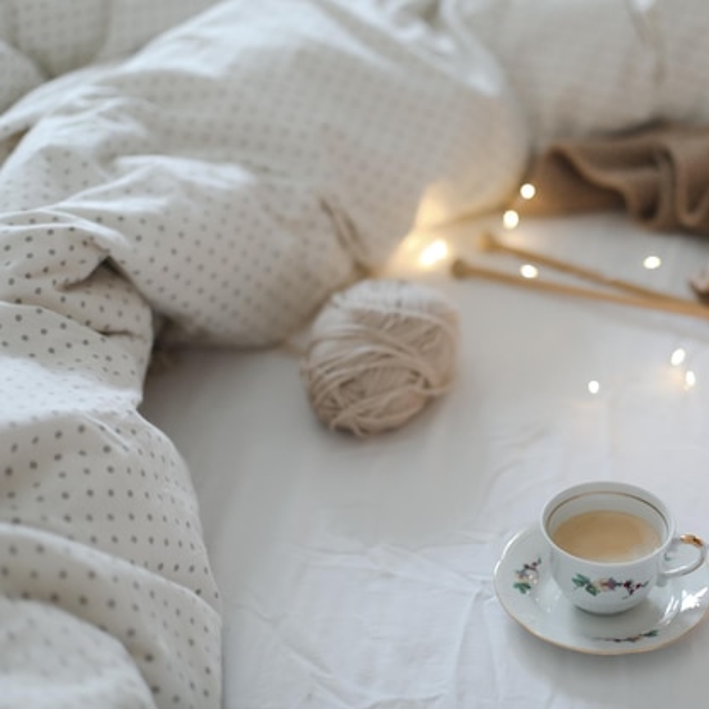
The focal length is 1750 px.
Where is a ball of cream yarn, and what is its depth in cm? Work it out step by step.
Pixel: (380, 354)
Endpoints: (315, 412), (442, 298)
Span in the image = √((442 - 315)² + (412 - 298)²) = 171 px
True span ≈ 12.5 cm
Depth = focal length · true span / span in the image = 1750 · 12.5 / 171 = 127.9 cm
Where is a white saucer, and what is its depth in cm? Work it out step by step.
Pixel: (590, 628)
Endpoints: (495, 587), (701, 619)
Span in the image = √((701 - 495)² + (619 - 587)²) = 208 px
True span ≈ 13.2 cm
Depth = focal length · true span / span in the image = 1750 · 13.2 / 208 = 111.1 cm
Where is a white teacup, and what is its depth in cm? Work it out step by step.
Pixel: (612, 544)
Endpoints: (541, 529), (704, 561)
Span in the image = √((704 - 541)² + (561 - 529)²) = 166 px
True span ≈ 10.5 cm
Depth = focal length · true span / span in the image = 1750 · 10.5 / 166 = 110.7 cm
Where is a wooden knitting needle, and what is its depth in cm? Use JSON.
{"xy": [679, 306], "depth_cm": 140.5}
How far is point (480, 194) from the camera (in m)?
1.542
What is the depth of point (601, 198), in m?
1.571
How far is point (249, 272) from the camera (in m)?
1.345
